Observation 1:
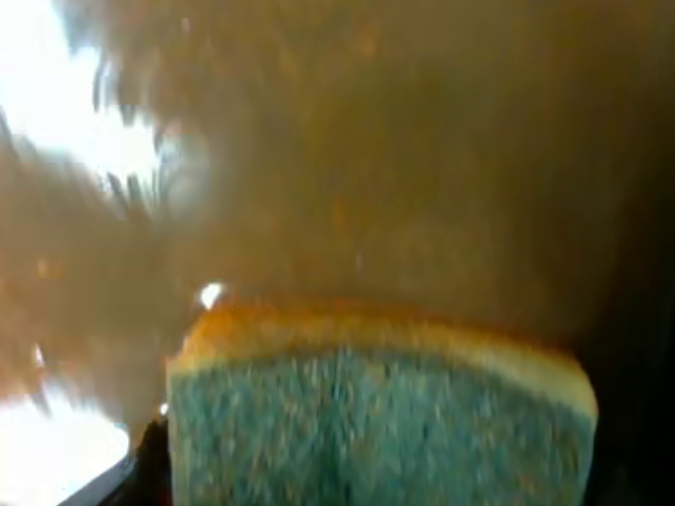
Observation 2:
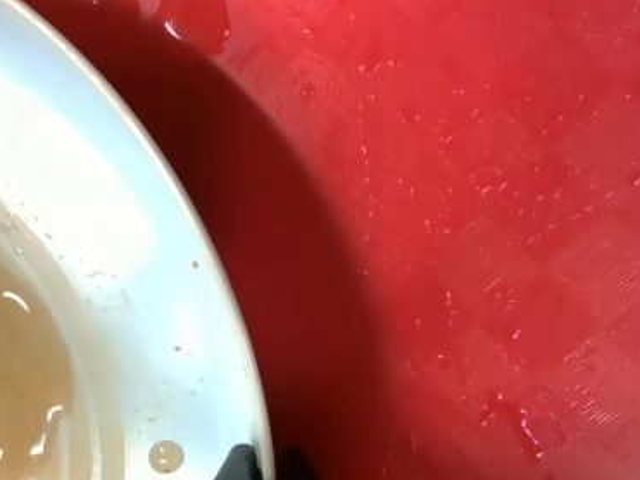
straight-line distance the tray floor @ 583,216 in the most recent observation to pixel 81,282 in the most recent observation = 8 cm
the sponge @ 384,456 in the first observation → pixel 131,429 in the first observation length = 4 cm
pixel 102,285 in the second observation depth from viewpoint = 10 cm
